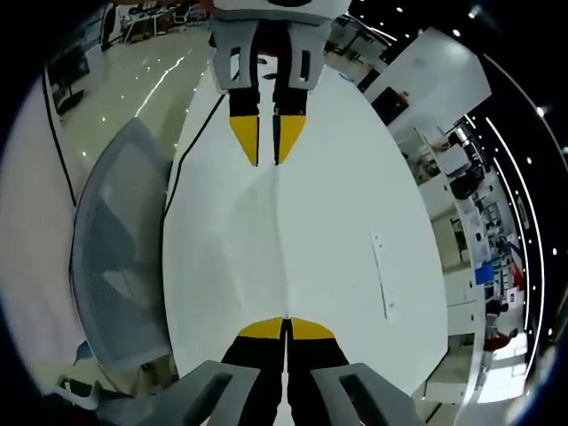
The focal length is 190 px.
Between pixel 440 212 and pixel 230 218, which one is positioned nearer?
pixel 230 218

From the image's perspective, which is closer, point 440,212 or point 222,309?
point 222,309

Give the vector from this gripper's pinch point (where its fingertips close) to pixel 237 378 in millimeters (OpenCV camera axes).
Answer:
(-27, -4, -81)

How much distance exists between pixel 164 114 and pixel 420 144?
3358mm

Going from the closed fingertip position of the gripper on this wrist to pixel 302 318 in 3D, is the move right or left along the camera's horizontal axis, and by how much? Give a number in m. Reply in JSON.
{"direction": "right", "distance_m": 0.027}

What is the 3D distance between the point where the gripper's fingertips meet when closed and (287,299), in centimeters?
27.3

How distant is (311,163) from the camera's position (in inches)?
21.89

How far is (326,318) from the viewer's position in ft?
1.309

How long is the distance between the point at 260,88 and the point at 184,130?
0.414 metres

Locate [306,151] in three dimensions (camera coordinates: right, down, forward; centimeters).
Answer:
(7.0, -24.4, 56.9)

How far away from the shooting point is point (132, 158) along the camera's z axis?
0.269 m

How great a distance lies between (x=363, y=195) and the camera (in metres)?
0.611

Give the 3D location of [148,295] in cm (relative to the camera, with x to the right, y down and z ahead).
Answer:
(-25.4, 12.7, 26.5)

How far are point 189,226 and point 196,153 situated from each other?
19.8 centimetres

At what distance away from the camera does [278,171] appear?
1.609ft

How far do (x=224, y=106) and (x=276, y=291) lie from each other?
58.3cm

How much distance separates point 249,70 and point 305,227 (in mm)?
391

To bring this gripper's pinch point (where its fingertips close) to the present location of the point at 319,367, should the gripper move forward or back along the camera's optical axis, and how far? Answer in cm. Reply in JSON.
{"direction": "back", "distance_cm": 7.0}

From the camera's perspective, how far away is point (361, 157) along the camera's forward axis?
708 mm

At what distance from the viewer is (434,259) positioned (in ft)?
2.396

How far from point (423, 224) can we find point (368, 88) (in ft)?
9.137

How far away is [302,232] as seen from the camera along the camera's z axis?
45.4 centimetres

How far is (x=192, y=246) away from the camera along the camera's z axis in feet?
1.112

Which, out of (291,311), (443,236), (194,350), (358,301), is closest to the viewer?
(194,350)

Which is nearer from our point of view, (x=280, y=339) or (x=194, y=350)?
(x=280, y=339)

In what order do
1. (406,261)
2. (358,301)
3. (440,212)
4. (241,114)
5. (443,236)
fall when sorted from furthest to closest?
(443,236), (440,212), (406,261), (358,301), (241,114)

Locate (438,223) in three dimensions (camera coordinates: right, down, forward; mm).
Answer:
(2570, -61, 2360)
